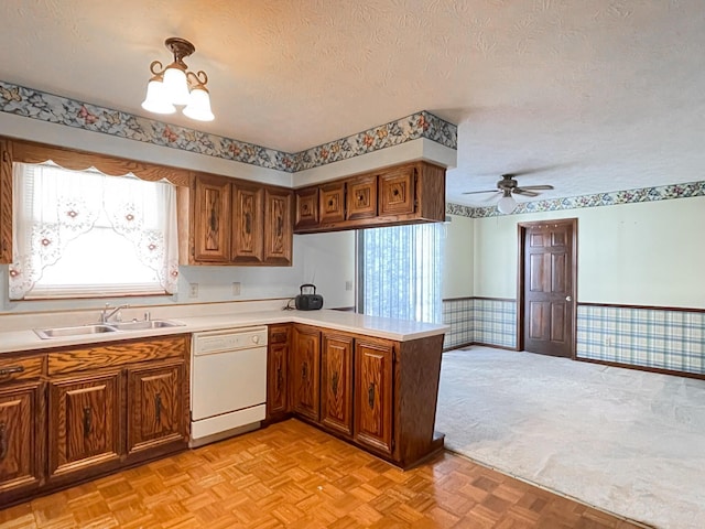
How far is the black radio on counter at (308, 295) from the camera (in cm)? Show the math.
Opposite edges: (294, 298), (323, 298)
True size: about 27.9 cm
Size in the image = 323 - 294 = 29 px
Focal length: about 400 px
Distance = focal length * true size / size in the image = 400 * 27.9 / 29 = 384.8 cm
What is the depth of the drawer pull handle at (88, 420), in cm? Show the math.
Opposite edges: (87, 406), (87, 437)
True size: about 18.3 cm
Size in the image = 437 - 406 = 31 px
Distance = focal length * true size / size in the image = 400 * 18.3 / 31 = 236.1 cm
